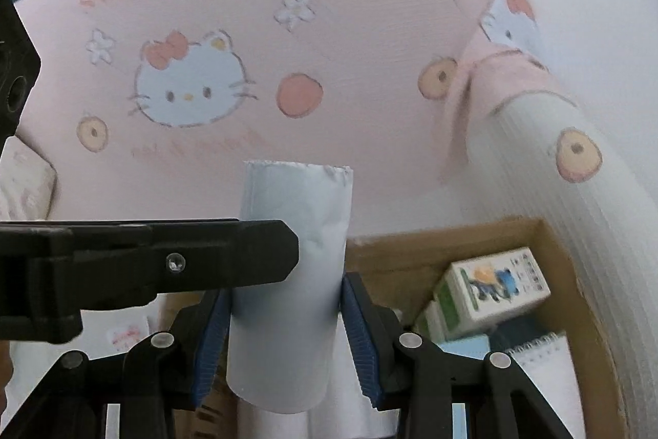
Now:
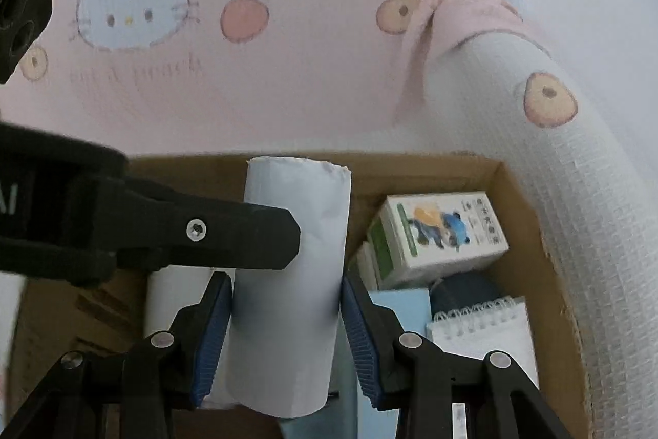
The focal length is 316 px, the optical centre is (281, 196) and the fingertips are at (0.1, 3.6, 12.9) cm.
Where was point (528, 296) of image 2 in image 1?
[568, 330]
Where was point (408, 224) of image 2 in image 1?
[470, 284]
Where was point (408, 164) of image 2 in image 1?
[467, 234]
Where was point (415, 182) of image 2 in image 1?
[472, 248]
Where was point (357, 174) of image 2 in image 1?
[424, 247]
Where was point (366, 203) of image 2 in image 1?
[432, 268]
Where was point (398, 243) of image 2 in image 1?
[463, 301]
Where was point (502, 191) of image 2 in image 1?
[543, 245]
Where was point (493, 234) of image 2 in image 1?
[537, 283]
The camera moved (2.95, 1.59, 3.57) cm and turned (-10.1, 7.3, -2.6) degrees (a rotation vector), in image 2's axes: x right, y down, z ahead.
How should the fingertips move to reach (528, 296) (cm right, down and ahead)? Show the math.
In image 1: (568, 330)
Lens distortion: too large to triangulate
Depth by eye ≈ 14.5 cm
Right of the camera ≈ 15.5 cm
Down from the camera ≈ 6.2 cm
Offset = (right, down, depth) - fingertips = (15.5, 6.2, 14.5) - (0.1, 3.6, 12.9) = (15.4, 2.6, 1.6) cm
If I closed now, would that point be between the fingertips? no
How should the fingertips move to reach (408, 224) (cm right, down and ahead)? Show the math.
In image 1: (470, 284)
Lens distortion: too large to triangulate
Depth by eye ≈ 17.1 cm
Right of the camera ≈ 7.3 cm
Down from the camera ≈ 1.6 cm
Offset = (right, down, depth) - fingertips = (7.3, 1.6, 17.1) - (0.1, 3.6, 12.9) = (7.2, -2.0, 4.2) cm
If I closed now, would that point be between the fingertips? no
